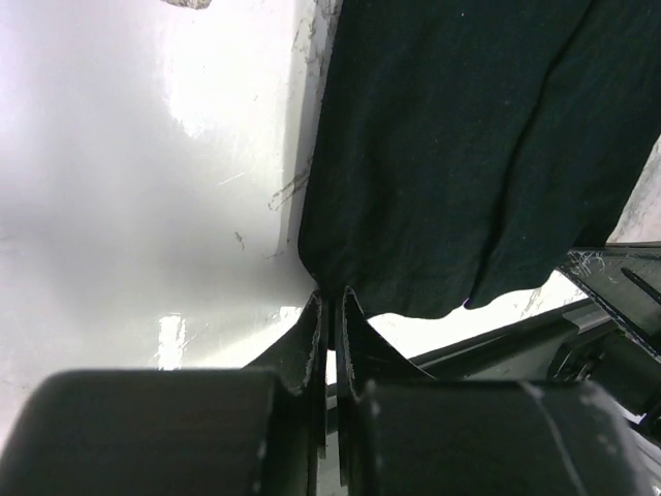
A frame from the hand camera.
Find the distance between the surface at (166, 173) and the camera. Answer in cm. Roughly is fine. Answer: 10 cm
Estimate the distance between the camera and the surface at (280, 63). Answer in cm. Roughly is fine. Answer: 10 cm
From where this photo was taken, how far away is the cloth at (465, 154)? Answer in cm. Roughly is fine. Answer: 16 cm
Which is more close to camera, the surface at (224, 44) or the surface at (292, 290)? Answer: the surface at (224, 44)
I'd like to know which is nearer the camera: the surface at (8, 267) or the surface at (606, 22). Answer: the surface at (8, 267)
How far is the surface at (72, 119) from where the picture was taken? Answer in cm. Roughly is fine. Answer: 8 cm
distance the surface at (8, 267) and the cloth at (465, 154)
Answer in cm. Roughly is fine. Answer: 15 cm
